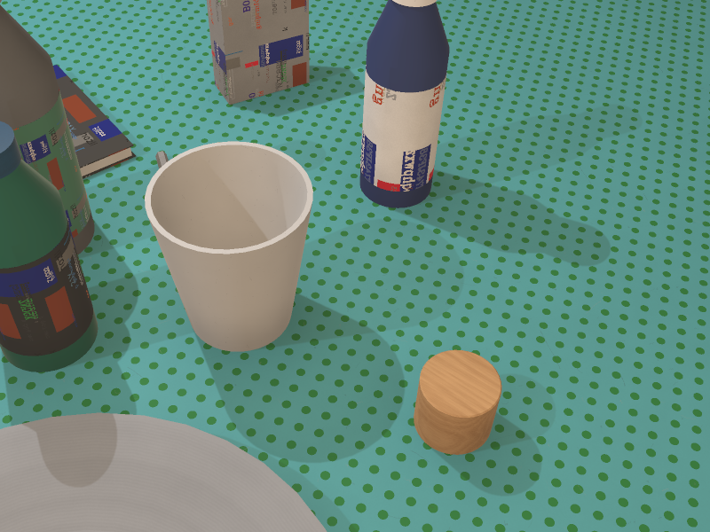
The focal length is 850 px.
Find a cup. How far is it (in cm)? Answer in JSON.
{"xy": [232, 215], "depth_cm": 49.8}
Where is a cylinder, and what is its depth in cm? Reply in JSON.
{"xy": [456, 402], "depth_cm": 42.7}
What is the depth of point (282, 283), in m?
0.454
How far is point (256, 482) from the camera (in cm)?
41.3
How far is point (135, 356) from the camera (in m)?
0.484
